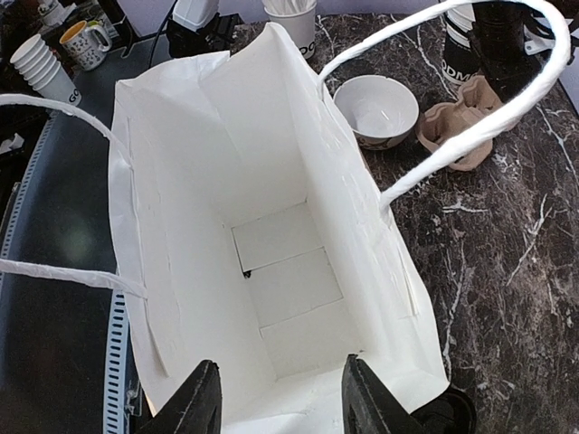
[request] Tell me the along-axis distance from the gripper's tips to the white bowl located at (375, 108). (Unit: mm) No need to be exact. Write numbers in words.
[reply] three hundred eighty-nine millimetres
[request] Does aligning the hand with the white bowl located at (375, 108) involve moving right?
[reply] yes
